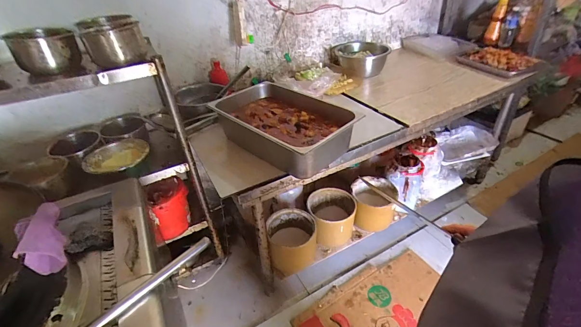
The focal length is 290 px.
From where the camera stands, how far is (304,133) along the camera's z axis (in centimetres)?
102.1

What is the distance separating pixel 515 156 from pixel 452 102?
1160 millimetres

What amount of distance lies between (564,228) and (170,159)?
138.1 centimetres

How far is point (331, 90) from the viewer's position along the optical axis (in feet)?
4.736

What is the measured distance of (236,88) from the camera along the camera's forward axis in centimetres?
151.8

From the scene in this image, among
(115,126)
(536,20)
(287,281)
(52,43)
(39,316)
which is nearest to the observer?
(39,316)

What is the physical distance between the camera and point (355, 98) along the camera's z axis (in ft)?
4.796

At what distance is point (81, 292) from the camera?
68.9cm

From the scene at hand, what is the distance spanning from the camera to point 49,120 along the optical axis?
1.222 metres

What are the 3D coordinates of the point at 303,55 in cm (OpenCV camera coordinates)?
(7.3, -61.7, 165.1)

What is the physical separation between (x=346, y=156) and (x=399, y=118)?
14.12 inches

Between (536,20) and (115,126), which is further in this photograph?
(536,20)

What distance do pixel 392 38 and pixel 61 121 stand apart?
1934 millimetres

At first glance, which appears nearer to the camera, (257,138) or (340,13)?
(257,138)

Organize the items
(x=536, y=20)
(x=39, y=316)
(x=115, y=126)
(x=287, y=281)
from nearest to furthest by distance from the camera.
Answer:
1. (x=39, y=316)
2. (x=115, y=126)
3. (x=287, y=281)
4. (x=536, y=20)

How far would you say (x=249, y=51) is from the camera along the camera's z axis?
1411mm

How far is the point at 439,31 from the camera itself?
6.926ft

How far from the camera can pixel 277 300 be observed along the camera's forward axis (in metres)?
1.387

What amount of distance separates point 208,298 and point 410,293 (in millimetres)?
969

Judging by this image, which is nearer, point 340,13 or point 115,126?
point 115,126

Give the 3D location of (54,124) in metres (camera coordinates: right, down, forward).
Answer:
(-1.017, -0.167, 1.240)

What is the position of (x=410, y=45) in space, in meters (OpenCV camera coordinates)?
(0.828, -0.818, 1.992)

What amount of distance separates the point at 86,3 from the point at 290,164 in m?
0.938
